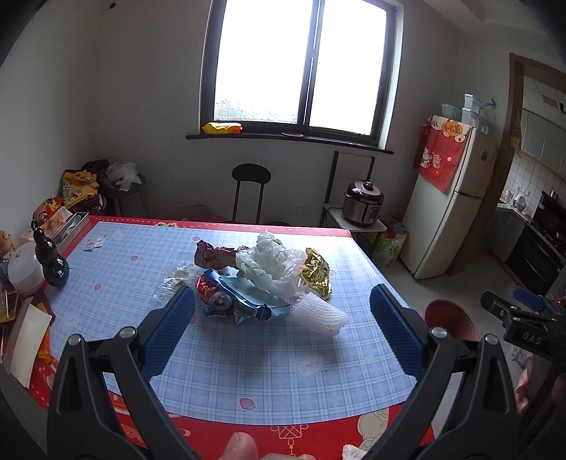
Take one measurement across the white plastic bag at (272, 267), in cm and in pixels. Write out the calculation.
Actual size ≈ 10.9 cm
Opposite edges: (261, 289), (284, 246)
Apparent size = √((284 - 261)² + (289 - 246)²) = 49 px
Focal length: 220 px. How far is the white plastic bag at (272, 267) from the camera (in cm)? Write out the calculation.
Depth = focal length × actual size / apparent size = 220 × 10.9 / 49 = 48.9 cm
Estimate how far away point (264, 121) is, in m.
1.398
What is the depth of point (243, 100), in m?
1.301
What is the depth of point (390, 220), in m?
1.886
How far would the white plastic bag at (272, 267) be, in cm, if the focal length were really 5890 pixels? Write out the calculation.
Depth = focal length × actual size / apparent size = 5890 × 10.9 / 49 = 1310.2 cm
